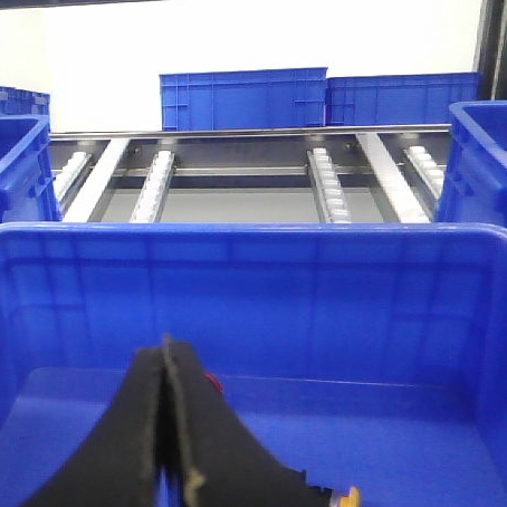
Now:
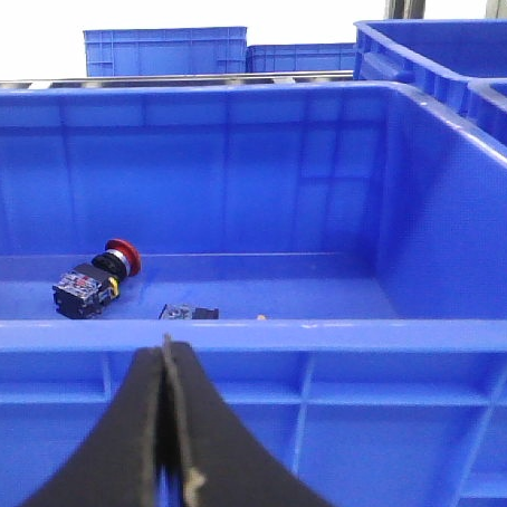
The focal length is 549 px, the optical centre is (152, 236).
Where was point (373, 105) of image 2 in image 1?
[477, 249]
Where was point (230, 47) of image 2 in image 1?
[309, 88]
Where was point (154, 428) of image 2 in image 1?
on the gripper
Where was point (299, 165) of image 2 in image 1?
[393, 303]
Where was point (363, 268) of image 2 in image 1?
[461, 409]
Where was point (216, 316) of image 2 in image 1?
[304, 482]
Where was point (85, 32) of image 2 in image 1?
[161, 76]
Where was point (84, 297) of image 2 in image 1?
hidden
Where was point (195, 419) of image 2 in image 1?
on the gripper
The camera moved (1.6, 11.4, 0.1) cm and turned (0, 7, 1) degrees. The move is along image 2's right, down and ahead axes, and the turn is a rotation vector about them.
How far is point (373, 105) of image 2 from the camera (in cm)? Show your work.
Same point in image 1: (477, 249)
Lens distortion: small
Without the rotation = (477, 249) rotated by (0, -7, -1) degrees = (392, 243)
Shift in y = 243 - 105 = 138 px
Pixels from centre = 243 - 236 = 7 px
Depth = (focal length * move down - pixels from centre * move ahead) / shift = (549 * 11.4 - 7 * 0.1) / 138 = (6258.6 - 0.7) / 138 = 6257.9 / 138 = 45.3 cm
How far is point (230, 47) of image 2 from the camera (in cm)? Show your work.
Same point in image 1: (309, 88)
Lens distortion: small
Without the rotation = (309, 88) rotated by (0, -7, -1) degrees = (236, 90)
Shift in y = 90 - 47 = 43 px
Pixels from centre = 90 - 236 = -146 px
Depth = (focal length * move down - pixels from centre * move ahead) / shift = (549 * 11.4 - (-146) * 0.1) / 43 = (6258.6 - (-14.6)) / 43 = 6273.2 / 43 = 145.9 cm
